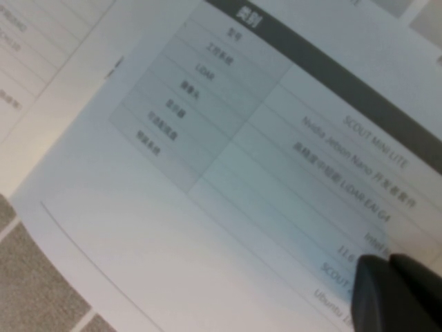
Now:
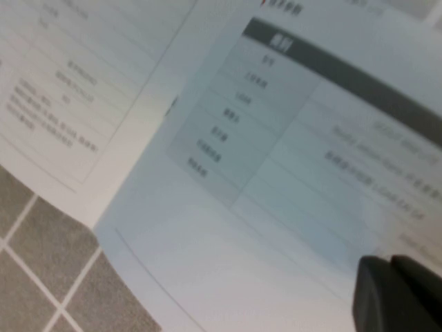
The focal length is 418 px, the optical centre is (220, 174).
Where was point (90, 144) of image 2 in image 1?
[12, 100]
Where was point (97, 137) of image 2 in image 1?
[23, 91]
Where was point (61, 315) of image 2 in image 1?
out of view
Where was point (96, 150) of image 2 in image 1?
[19, 107]
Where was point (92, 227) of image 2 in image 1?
[9, 196]
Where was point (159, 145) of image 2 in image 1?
[97, 108]
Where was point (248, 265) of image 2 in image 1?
[187, 255]
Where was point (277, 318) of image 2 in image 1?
[213, 316]
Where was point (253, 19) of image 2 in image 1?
out of view
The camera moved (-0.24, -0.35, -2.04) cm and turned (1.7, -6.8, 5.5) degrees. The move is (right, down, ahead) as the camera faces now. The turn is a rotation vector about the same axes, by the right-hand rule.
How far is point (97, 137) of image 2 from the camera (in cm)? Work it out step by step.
In image 1: (23, 91)
Lens distortion: small
Corrected for the turn = (23, 91) rotated by (-1.7, 6.8, -5.5) degrees = (75, 123)
Parallax in x = 75 - 97 = -22 px
Pixels from centre = 75 - 220 = -145 px
Depth = (focal length * move right - pixels from centre * move ahead) / parallax = (418 * (-0.24) - (-145) * (-2.04)) / (-22) = (-100.32 - 295.8) / (-22) = -396.12 / (-22) = 18.0 cm
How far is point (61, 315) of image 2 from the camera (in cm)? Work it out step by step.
In image 1: out of view, so can't triangulate
Estimated depth ≈ 19.6 cm
